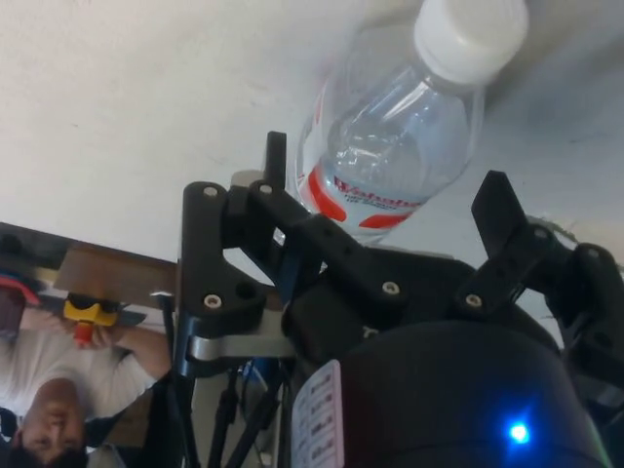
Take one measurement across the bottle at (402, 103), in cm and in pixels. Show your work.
Actual size ~ 6.4 cm
Opposite edges: (333, 72), (478, 137)
Apparent size = sqrt((478 - 333)**2 + (137 - 72)**2) = 159 px
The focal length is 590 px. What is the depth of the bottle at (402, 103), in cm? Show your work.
Depth = focal length * actual size / apparent size = 590 * 6.4 / 159 = 23.7 cm
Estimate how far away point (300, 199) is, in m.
0.279
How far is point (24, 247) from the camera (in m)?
1.125
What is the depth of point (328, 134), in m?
0.233
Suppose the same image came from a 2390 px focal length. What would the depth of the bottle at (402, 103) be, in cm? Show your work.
Depth = focal length * actual size / apparent size = 2390 * 6.4 / 159 = 96.2 cm
